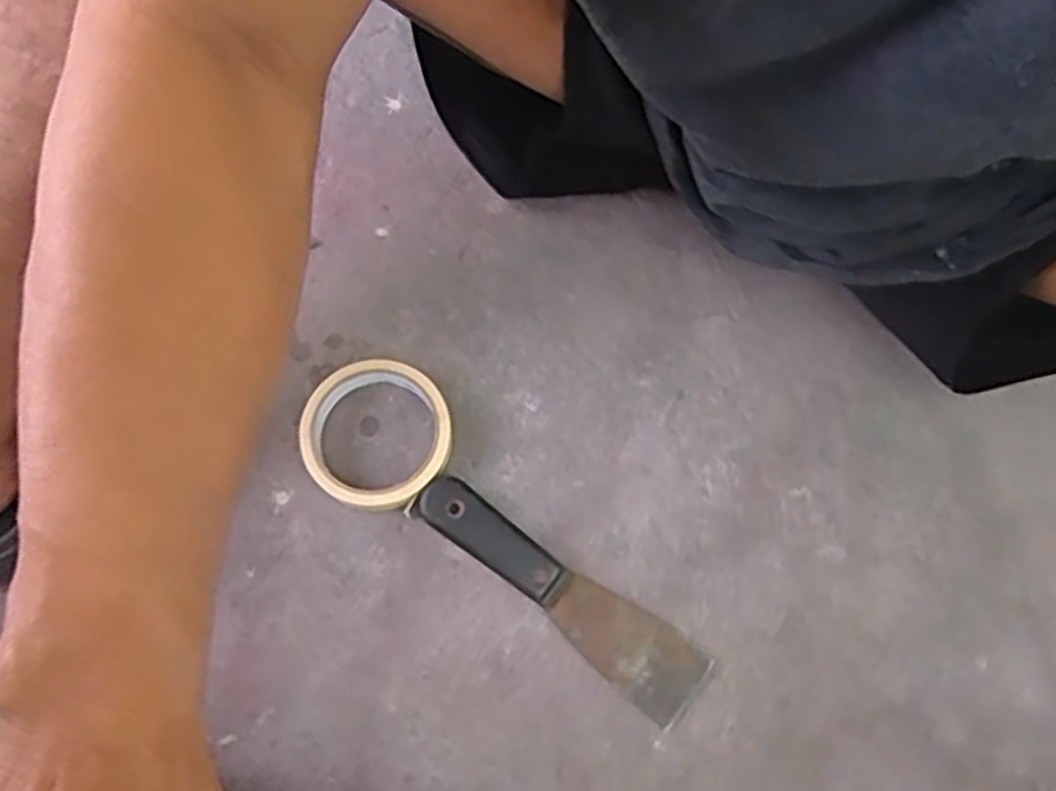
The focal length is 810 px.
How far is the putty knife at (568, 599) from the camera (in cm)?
49.2
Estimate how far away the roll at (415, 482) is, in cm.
52.1
